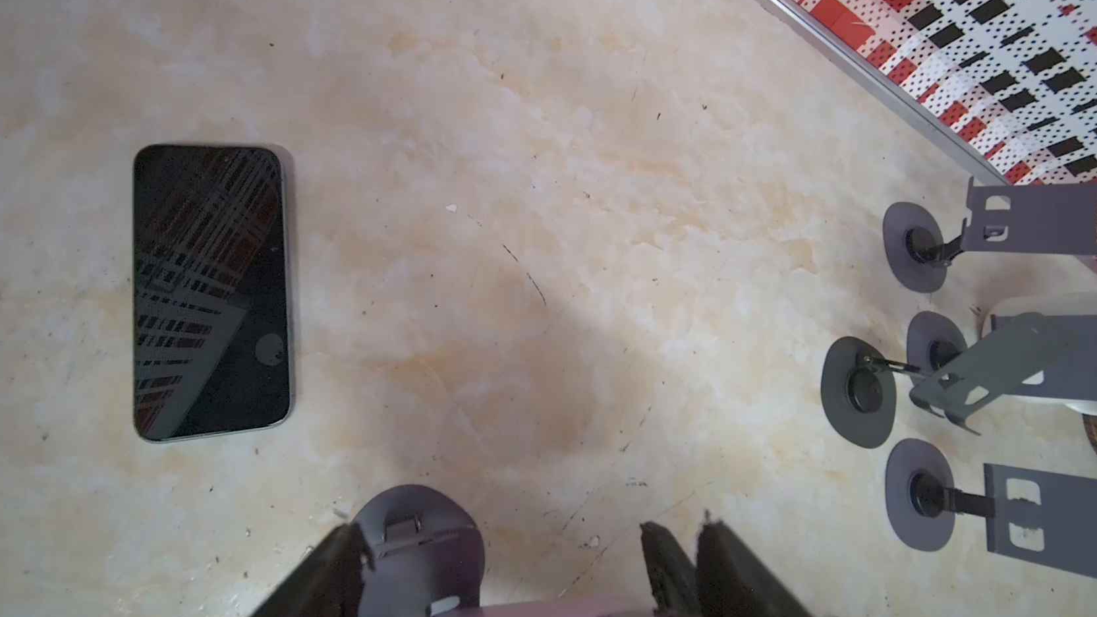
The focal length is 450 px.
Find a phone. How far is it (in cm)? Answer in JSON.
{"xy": [209, 225], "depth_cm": 24.1}
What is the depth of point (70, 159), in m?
0.235
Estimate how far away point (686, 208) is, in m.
0.352
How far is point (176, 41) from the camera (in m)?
0.260
